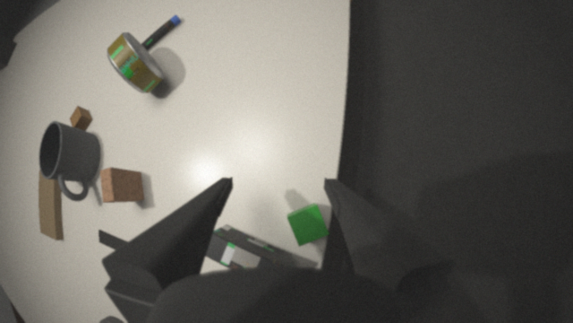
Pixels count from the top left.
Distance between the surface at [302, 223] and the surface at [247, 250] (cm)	5
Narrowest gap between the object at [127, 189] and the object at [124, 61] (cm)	9
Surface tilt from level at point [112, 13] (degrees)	0
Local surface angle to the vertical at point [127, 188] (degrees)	0
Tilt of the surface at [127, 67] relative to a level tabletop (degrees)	48
